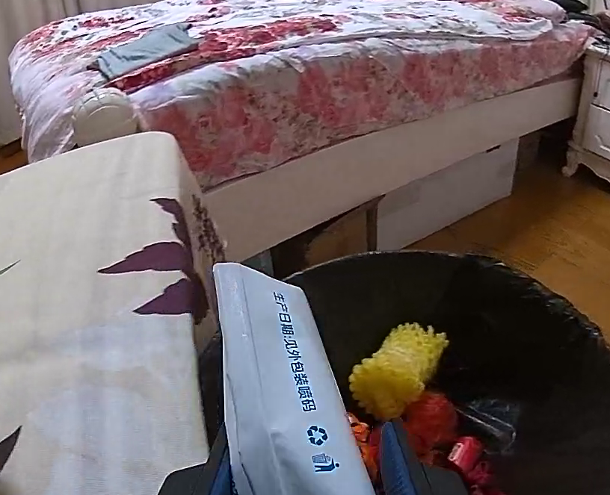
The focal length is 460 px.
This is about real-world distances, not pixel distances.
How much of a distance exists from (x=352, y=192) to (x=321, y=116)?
21.1 cm

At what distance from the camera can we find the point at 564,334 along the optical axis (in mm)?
279

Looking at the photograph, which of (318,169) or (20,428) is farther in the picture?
(318,169)

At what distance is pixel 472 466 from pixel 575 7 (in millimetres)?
1833

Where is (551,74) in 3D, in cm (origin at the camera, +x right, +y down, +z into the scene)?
(78.7, -59.6, 128.3)

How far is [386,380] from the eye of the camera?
1.004 feet

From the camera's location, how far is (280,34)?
820mm

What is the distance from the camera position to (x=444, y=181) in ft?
4.054

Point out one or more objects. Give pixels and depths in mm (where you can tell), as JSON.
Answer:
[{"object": "grey-white foil packet", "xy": [291, 412], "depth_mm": 101}, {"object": "black trash bin", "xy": [598, 360], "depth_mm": 250}, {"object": "yellow foam net", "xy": [400, 367]}]

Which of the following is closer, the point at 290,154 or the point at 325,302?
the point at 325,302

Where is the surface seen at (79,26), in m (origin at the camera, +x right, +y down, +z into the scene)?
(-0.956, -0.989, 1.660)

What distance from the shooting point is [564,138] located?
1698 millimetres

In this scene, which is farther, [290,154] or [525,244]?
[525,244]

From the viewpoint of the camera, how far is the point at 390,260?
34.2 cm

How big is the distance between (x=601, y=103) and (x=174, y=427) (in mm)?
1766

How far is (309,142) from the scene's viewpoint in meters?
0.852

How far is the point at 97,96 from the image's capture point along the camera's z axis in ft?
1.819

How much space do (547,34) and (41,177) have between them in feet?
4.705
